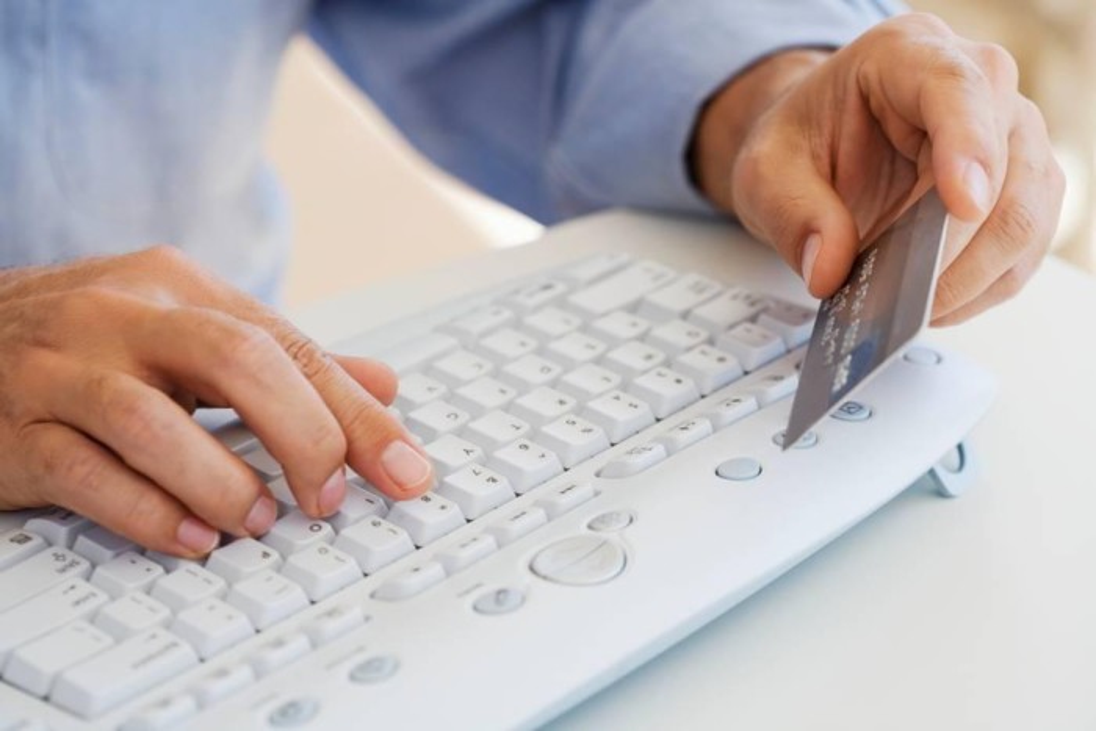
- What is the depth value of the credit card @ (869, 313) in centimetres?
- Approximately 59.6 cm
- Estimate depth: the computer keyboard key @ (122, 673). I need it in centimetres.
- Approximately 52.4 cm
- Which of pixel (835, 126) and pixel (933, 622) is at the front, depth-wise?
- Pixel (933, 622)
- Where along the depth axis is pixel (645, 312), counting from the camera in centimetres?
- Approximately 69.0 cm
- Estimate the real-world distance between the computer keyboard key @ (122, 673) and the credit card @ (869, 313). I need it in centimetres.
- Approximately 21.8 cm
- What depth would a depth sensor at the camera report for pixel (893, 525) in centimetres?
- Approximately 62.0 cm
